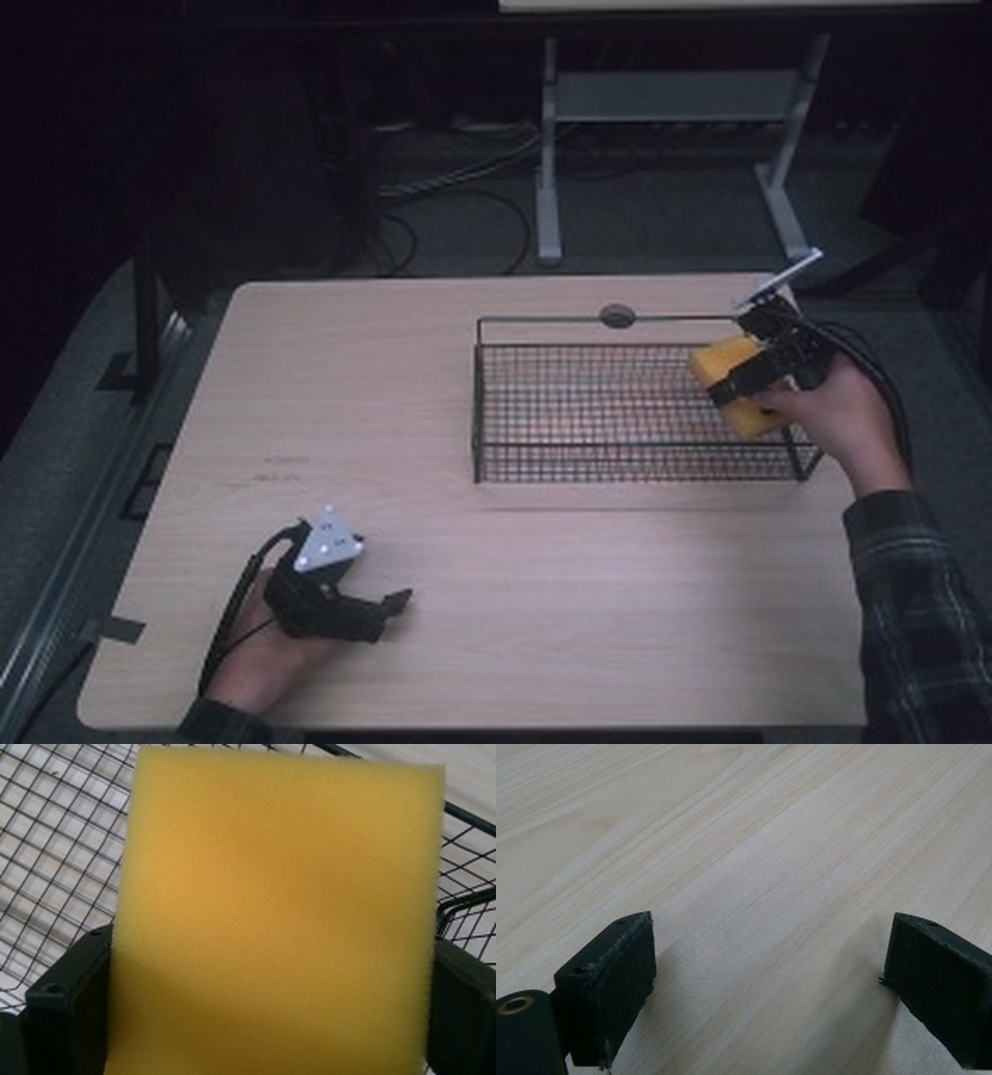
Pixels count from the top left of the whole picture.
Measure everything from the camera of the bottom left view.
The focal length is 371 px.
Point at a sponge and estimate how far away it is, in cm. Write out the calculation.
Position in the image: (277, 934)
Endpoints: (114, 931), (431, 955)
Size in pixels = sqrt((431 - 114)**2 + (955 - 931)**2) = 318 px
Actual size ~ 6.7 cm
Depth = focal length * actual size / size in pixels = 371 * 6.7 / 318 = 7.8 cm
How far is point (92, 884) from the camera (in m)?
0.195
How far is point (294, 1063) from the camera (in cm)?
7.6
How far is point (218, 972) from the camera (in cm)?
7.7
